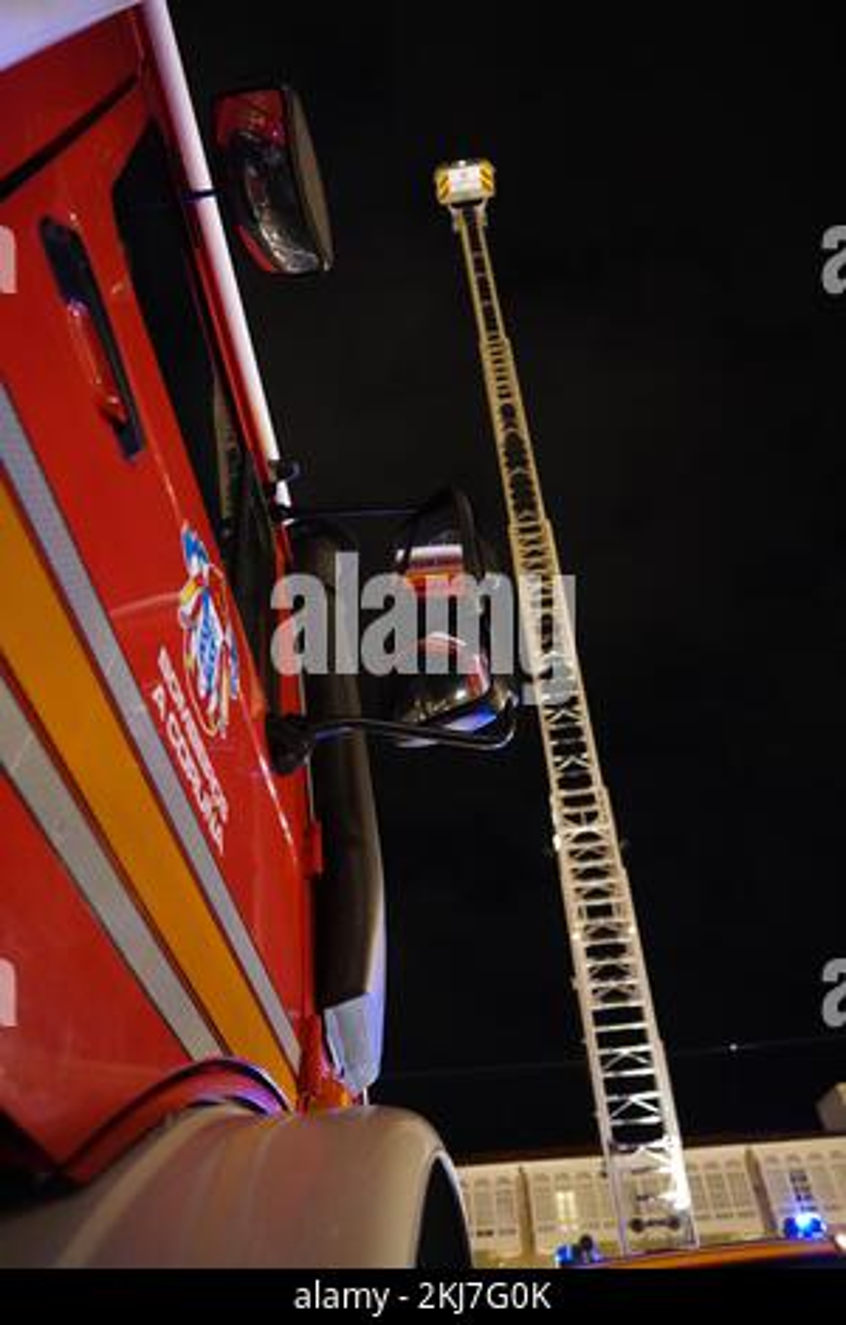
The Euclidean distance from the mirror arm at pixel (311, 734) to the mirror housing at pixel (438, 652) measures 0.24 meters.
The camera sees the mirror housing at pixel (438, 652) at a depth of 2.53 meters.
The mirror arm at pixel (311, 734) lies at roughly 2.56 meters from the camera.
